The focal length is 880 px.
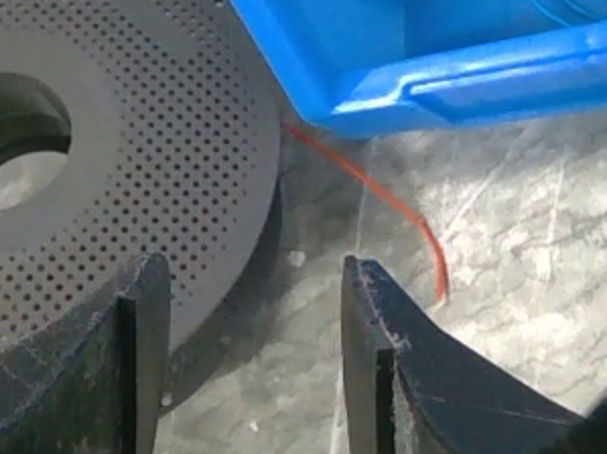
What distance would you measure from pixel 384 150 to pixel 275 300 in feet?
0.248

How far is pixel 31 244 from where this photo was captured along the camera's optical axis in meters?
0.285

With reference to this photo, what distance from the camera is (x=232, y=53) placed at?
0.309 meters

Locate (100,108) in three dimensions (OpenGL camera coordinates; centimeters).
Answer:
(-7.0, 4.1, -30.2)

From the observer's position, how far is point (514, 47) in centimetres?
26.0

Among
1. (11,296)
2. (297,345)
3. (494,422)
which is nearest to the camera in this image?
(494,422)

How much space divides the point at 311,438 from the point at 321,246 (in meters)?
0.074

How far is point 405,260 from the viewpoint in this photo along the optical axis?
33.3 cm

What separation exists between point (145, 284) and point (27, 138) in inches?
8.58

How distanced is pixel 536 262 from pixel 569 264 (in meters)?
0.011

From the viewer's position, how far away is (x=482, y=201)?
0.320m

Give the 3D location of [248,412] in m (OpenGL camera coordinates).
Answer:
(-0.022, -0.074, -0.359)

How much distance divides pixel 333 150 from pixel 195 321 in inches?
4.19

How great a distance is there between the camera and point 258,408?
35.7 cm

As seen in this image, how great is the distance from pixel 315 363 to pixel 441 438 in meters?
0.280

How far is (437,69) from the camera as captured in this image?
0.271 metres

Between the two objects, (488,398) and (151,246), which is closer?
(488,398)

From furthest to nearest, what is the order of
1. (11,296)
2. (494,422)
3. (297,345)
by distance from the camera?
(297,345) → (11,296) → (494,422)

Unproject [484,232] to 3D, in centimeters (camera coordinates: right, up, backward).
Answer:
(6.5, -0.1, -31.8)

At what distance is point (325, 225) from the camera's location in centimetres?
35.4

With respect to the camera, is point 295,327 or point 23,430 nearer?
point 23,430

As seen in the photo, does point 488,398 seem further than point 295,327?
No

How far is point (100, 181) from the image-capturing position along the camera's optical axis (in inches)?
11.57
